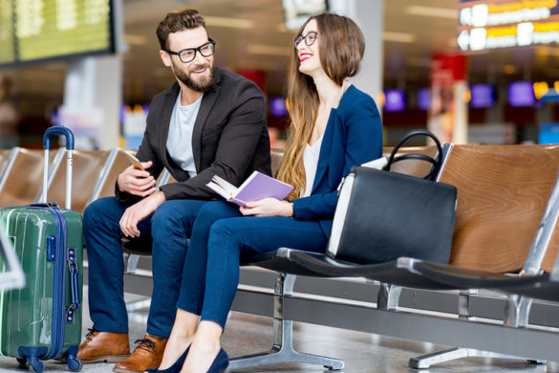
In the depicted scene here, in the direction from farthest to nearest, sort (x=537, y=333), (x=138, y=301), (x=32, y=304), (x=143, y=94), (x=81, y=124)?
(x=143, y=94)
(x=81, y=124)
(x=138, y=301)
(x=32, y=304)
(x=537, y=333)

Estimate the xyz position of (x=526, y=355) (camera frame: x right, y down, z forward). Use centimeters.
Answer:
(62, 43, 219)

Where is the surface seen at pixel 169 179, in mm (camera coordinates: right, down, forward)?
(-519, -34, 4063)

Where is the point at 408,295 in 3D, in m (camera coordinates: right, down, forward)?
(0.47, 0.40, 3.18)

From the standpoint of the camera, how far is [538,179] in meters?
2.60

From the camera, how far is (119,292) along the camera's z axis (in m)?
2.96

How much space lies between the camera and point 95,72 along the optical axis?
9559 millimetres

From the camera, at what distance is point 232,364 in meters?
2.87

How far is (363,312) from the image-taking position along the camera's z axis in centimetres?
259

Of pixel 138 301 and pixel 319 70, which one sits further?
pixel 138 301

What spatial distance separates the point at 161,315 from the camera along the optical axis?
2701 mm

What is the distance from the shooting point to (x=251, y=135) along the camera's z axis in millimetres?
2920

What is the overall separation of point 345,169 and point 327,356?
0.95 metres

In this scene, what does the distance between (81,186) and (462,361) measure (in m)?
2.20

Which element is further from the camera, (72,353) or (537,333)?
(72,353)

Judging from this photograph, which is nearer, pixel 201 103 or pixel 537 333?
pixel 537 333

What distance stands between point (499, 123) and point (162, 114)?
19.3 m

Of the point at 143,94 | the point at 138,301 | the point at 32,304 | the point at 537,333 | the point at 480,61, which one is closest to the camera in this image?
the point at 537,333

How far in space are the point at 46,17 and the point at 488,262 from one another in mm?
6333

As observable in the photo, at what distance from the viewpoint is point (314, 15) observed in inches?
112

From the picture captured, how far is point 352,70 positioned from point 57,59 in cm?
568

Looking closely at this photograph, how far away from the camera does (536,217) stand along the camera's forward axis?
2536 millimetres

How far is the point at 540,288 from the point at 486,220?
2.15 feet
